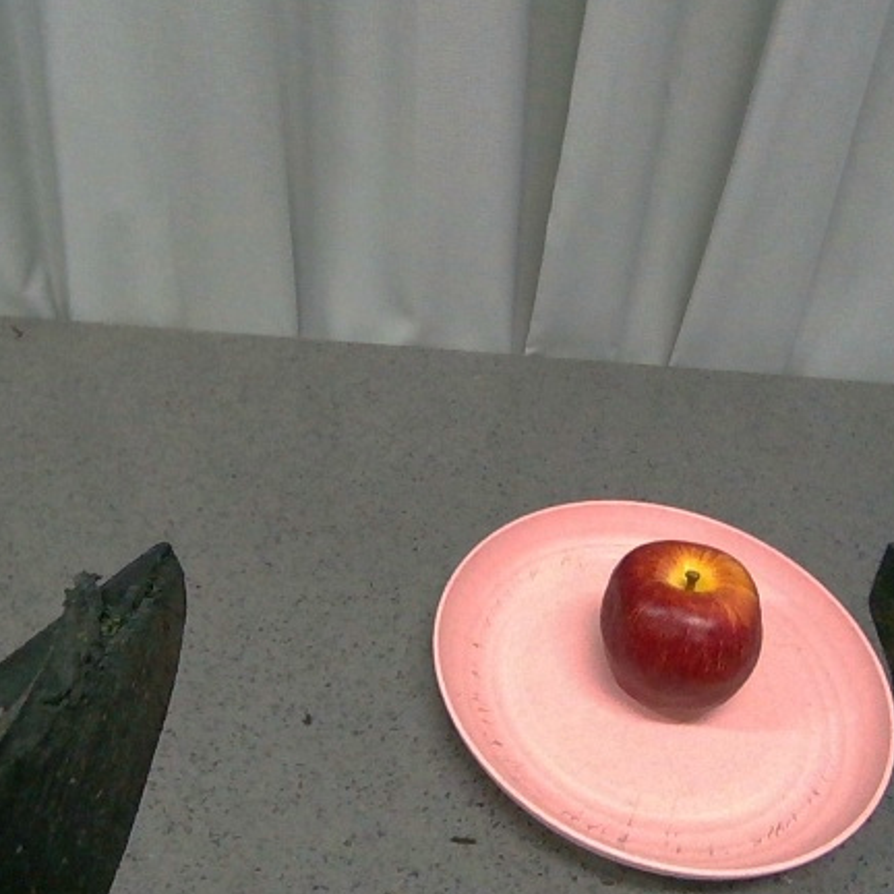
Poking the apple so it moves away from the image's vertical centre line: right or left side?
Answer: left
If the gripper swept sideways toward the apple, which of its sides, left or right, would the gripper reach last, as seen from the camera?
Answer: right
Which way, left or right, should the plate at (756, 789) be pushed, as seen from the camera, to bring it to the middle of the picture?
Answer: left
